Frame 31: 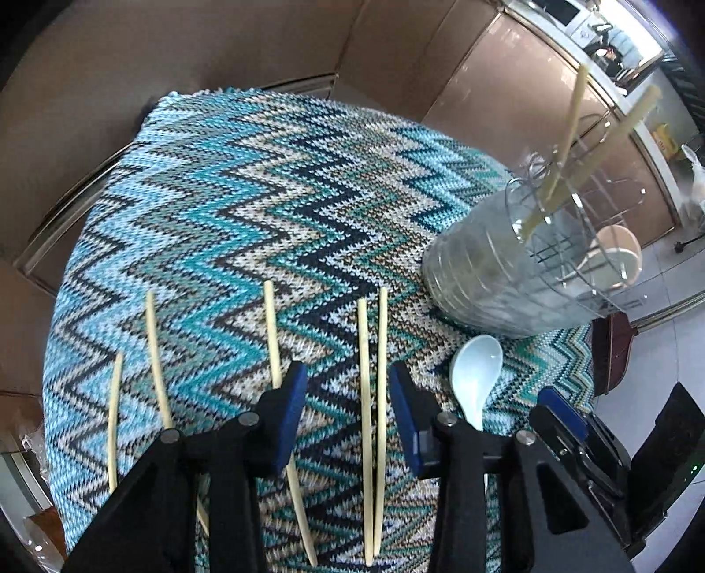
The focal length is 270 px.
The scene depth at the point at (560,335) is 0.24 metres.
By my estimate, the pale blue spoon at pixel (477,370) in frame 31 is 0.17 metres from the camera.
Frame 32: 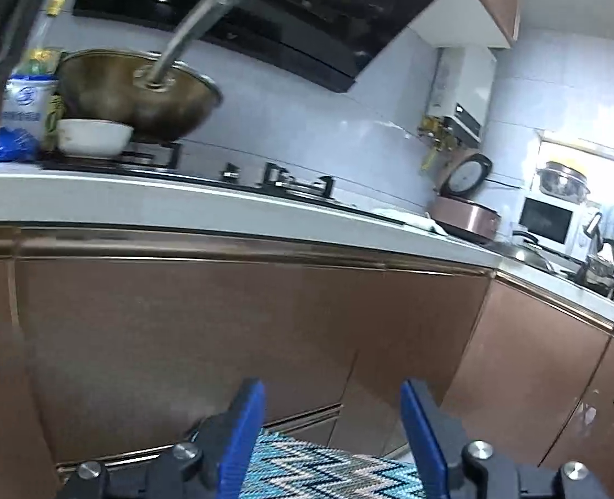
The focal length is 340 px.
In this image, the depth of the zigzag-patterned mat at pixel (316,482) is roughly 0.38 metres.
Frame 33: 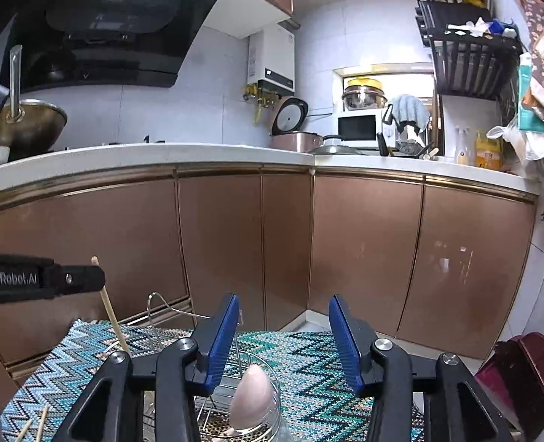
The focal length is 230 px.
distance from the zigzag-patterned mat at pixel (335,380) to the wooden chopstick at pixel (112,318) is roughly 0.27 metres
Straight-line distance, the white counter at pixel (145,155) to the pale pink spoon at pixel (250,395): 0.47 metres.
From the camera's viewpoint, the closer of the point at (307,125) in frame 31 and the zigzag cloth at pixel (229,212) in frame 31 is the zigzag cloth at pixel (229,212) in frame 31.
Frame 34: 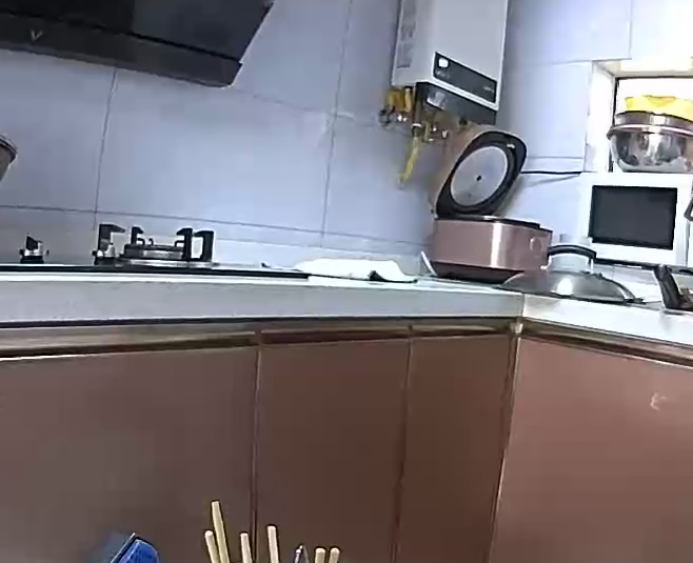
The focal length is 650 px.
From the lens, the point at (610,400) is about 1.07 metres away.
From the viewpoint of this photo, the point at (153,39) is 1.16 metres away.
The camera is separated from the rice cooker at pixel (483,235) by 1.61 metres.
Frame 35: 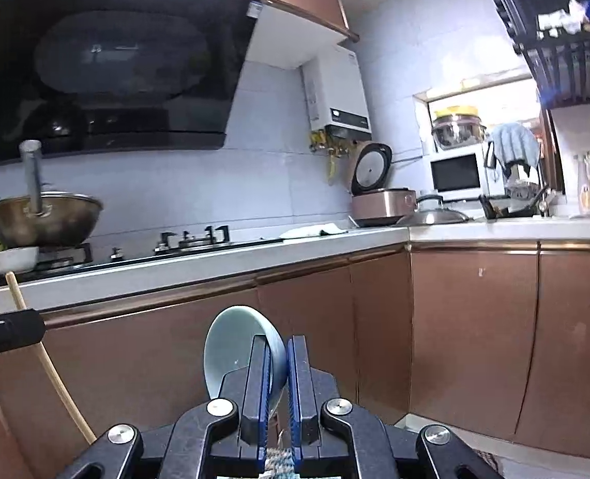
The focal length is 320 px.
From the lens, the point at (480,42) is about 1.16 metres away.
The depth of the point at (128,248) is 0.99 metres.
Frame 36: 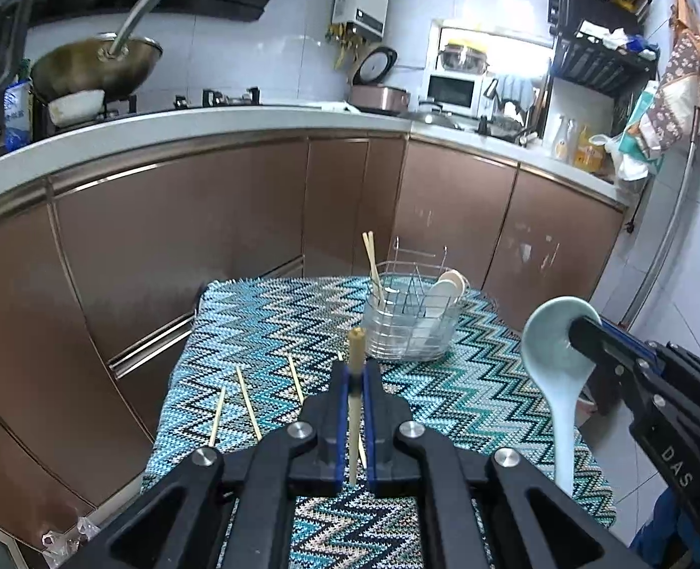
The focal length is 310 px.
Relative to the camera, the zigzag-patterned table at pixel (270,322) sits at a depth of 0.51 metres.
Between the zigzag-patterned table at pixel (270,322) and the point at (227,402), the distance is 0.17 metres.
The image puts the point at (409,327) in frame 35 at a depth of 1.03 metres.
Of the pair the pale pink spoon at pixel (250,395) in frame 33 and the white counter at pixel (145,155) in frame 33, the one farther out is the white counter.
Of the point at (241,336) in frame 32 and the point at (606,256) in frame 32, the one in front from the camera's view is the point at (241,336) in frame 32.
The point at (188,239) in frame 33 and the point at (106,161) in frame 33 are 0.28 metres apart.
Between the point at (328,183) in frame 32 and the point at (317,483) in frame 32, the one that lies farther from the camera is the point at (328,183) in frame 32.
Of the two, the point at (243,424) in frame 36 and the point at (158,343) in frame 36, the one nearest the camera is the point at (243,424) in frame 36.
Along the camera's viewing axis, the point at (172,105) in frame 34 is 1.29 metres out.
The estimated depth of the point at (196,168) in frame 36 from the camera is 0.45 metres.
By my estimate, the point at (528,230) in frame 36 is 1.00 metres from the camera.
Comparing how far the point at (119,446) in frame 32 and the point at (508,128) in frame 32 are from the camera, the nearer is the point at (119,446) in frame 32.
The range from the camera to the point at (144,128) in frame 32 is 0.49 metres.
